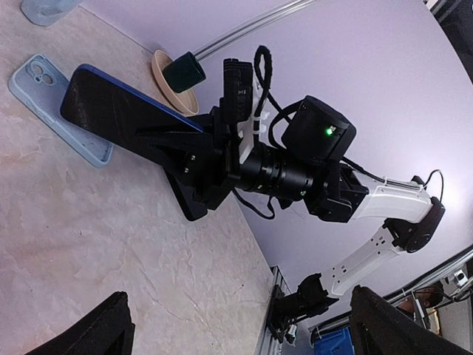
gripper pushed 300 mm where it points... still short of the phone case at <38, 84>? no
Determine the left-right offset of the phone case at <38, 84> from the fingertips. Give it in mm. 220 mm left
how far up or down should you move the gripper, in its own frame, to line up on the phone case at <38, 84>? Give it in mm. 84 mm up
